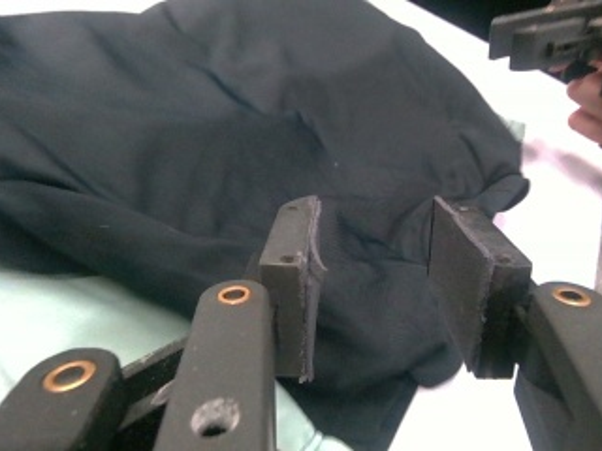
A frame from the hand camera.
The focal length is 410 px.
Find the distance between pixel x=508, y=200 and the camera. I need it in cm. 24.4
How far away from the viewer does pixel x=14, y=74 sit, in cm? 16.9
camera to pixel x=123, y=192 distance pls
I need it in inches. 6.3
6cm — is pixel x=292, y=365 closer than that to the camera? No.
